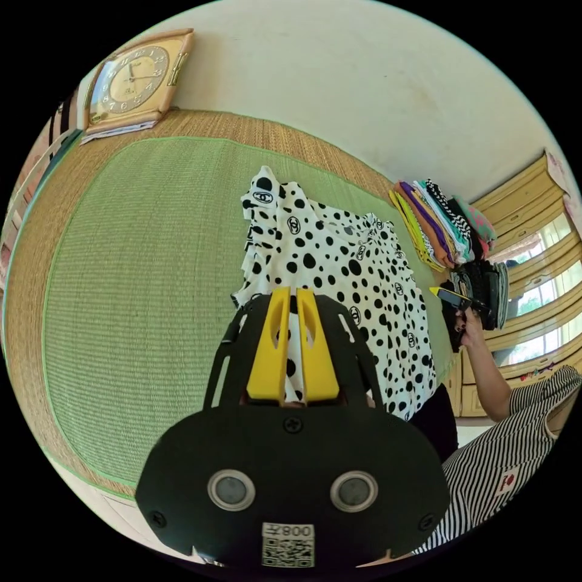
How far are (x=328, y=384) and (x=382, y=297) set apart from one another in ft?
1.082

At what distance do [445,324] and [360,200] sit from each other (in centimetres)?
56.2

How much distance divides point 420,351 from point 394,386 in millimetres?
150

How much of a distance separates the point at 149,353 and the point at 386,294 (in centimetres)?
43.1

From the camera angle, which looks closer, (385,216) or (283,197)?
(283,197)

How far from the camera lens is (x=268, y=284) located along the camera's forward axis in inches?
8.94

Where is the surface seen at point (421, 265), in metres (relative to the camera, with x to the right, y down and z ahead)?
(0.469, -0.116, 0.515)

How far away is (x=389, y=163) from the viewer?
22.54 inches

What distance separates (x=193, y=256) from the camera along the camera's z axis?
7.98 inches

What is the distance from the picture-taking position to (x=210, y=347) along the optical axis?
189mm

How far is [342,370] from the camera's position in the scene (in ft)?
0.226

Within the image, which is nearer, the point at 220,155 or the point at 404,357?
the point at 220,155

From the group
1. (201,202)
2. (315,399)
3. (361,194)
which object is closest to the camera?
(315,399)

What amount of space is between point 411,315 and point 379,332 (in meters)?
0.164

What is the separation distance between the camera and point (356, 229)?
36.9 cm

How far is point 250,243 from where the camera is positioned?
0.782 feet

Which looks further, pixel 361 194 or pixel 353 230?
pixel 361 194

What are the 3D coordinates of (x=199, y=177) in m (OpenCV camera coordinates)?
(-0.167, -0.211, 0.231)

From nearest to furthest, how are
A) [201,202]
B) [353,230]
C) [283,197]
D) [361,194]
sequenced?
[201,202] → [283,197] → [353,230] → [361,194]

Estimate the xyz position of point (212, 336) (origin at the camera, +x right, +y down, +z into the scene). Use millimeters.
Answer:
(-99, 48, 193)

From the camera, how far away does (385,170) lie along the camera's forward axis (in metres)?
0.613

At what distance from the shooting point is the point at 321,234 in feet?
0.979

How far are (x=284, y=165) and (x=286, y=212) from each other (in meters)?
0.174
